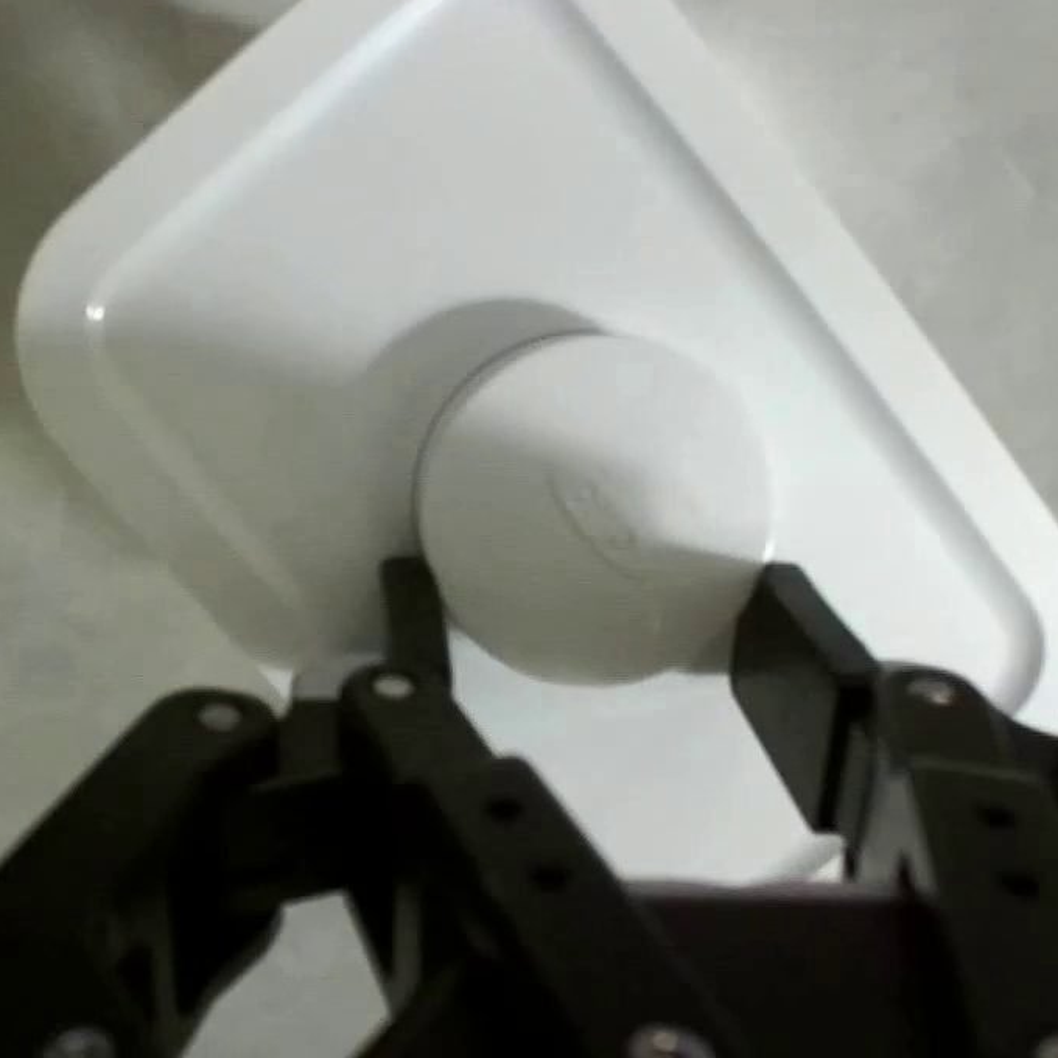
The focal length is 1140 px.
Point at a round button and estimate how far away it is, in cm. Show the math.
Pixel: (596, 487)
Endpoints: (417, 508), (770, 508)
Apparent size = 770 - 417 = 353 px
Actual size ≈ 5.1 cm
Depth = focal length · actual size / apparent size = 1140 · 5.1 / 353 = 16.5 cm
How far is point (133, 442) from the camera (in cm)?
16.6
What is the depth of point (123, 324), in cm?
16.4
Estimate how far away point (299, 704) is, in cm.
13.0
